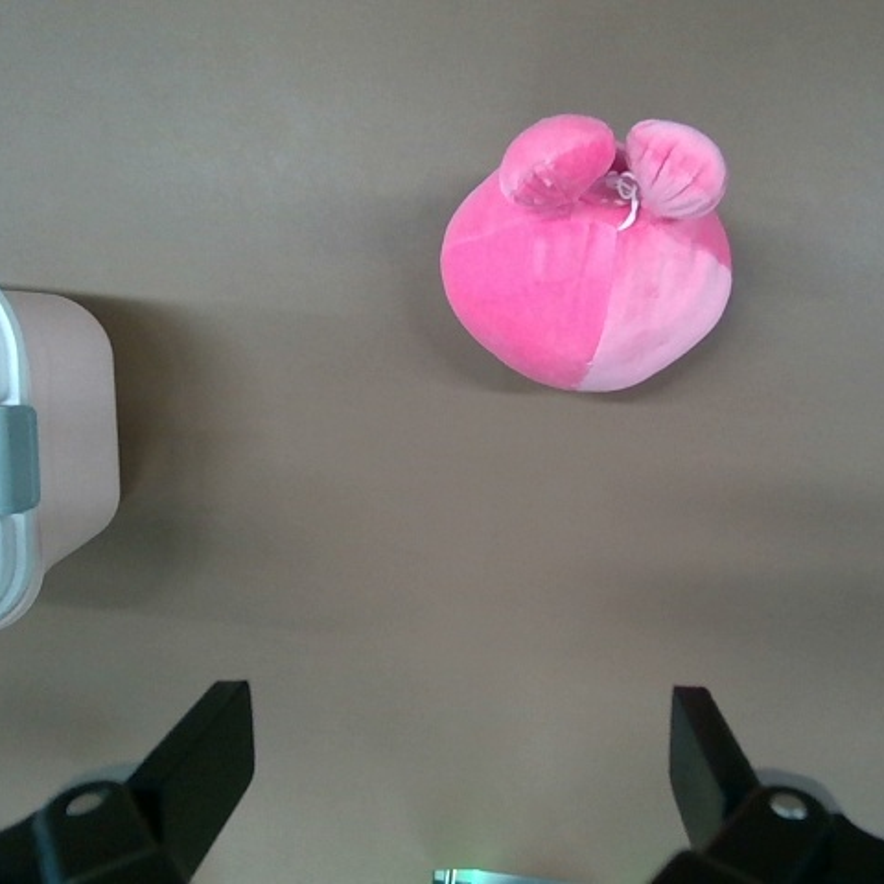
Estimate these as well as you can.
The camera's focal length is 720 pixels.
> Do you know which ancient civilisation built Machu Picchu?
The Inca
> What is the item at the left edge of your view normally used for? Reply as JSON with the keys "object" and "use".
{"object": "lidded container with a clip", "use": "storing or carrying things, such as food"}
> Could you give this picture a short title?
Pink Plush Within Reach
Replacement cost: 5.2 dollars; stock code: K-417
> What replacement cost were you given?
5.2 dollars
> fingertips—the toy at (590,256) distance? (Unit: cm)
Roughly 28.5cm.
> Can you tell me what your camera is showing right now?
A pink plush toy lies on a plain grey-brown surface, with part of a pale container with a blue-green clip at the left edge and my two black gripper fingers at the bottom.
